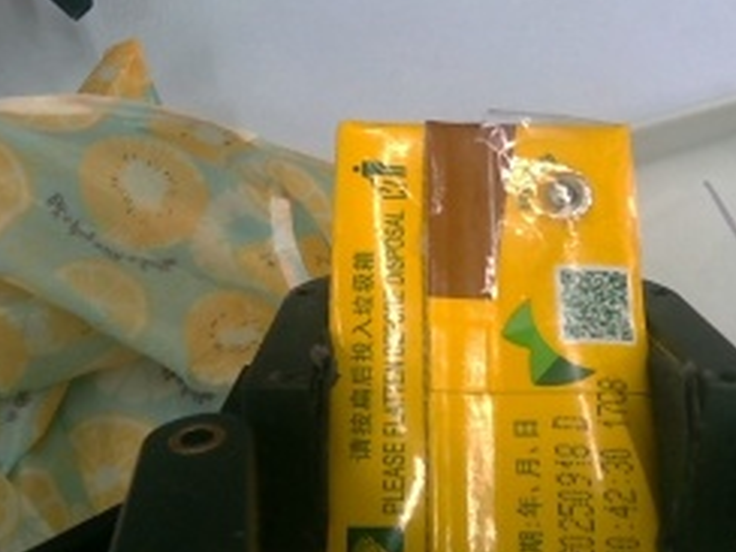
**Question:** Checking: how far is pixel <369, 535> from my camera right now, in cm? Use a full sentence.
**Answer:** From where the picture was taken, pixel <369, 535> is about 7.8 cm away.

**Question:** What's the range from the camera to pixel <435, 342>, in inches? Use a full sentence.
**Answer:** The distance from the camera to pixel <435, 342> is 3.3 in.

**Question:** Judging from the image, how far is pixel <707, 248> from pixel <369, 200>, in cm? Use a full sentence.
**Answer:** The distance from pixel <707, 248> to pixel <369, 200> is 27.5 cm.

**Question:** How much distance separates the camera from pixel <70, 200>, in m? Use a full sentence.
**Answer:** Pixel <70, 200> is at a depth of 0.241 m.

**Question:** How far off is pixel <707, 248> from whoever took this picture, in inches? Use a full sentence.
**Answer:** The distance between the lens and pixel <707, 248> is 12.1 in.

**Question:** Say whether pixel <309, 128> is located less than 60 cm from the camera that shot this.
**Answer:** yep

